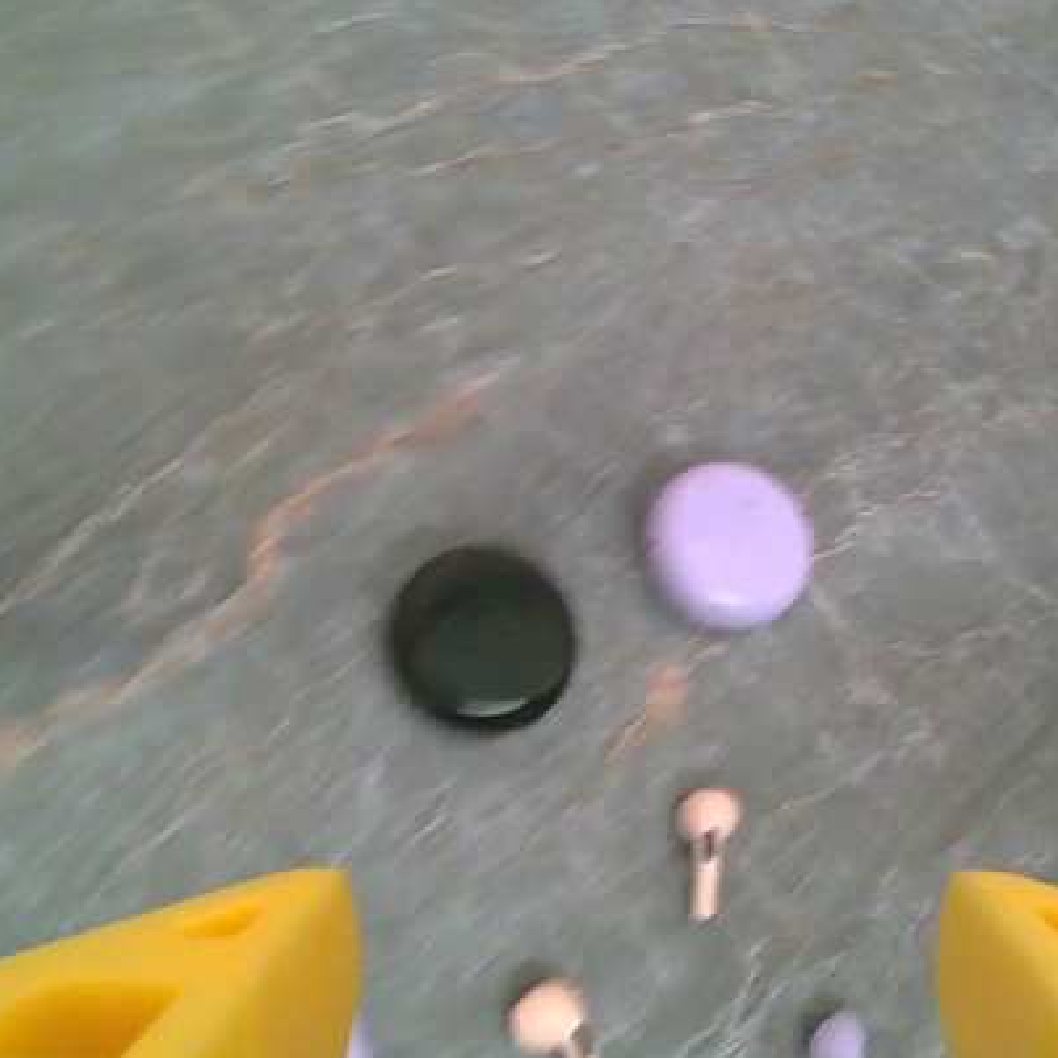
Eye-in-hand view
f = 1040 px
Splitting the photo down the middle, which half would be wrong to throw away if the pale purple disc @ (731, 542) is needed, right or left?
Right
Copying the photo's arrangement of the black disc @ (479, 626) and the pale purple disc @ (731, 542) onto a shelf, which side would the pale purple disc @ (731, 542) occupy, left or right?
Right
